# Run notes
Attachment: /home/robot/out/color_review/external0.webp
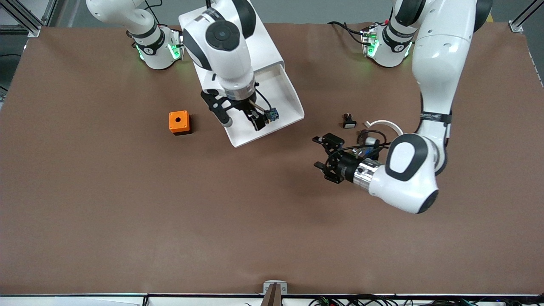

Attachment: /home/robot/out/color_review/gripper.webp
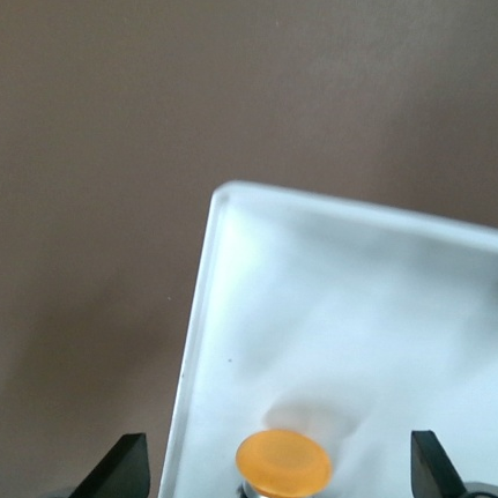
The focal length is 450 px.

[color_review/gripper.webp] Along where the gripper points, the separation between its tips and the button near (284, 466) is 0.7 centimeters.
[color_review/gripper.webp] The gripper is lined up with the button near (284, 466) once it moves 0.2 centimeters to the right and 1.5 centimeters down.
